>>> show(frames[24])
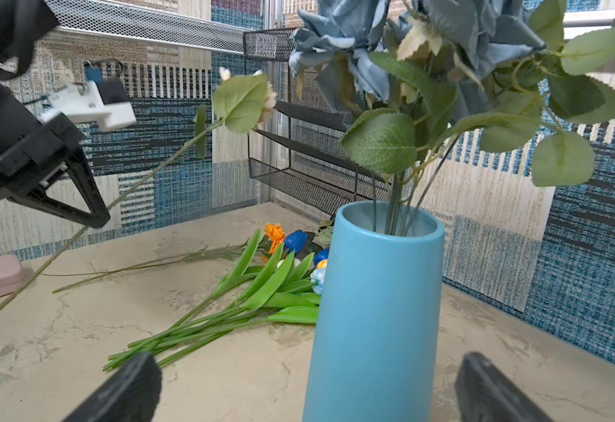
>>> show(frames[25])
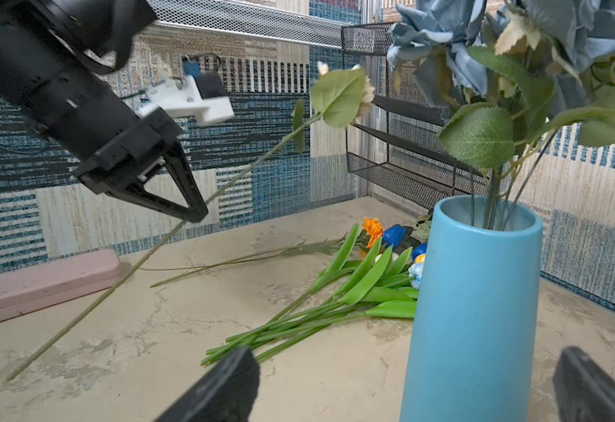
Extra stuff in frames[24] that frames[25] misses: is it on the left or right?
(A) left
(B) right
(B)
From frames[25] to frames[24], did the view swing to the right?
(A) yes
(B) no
(A)
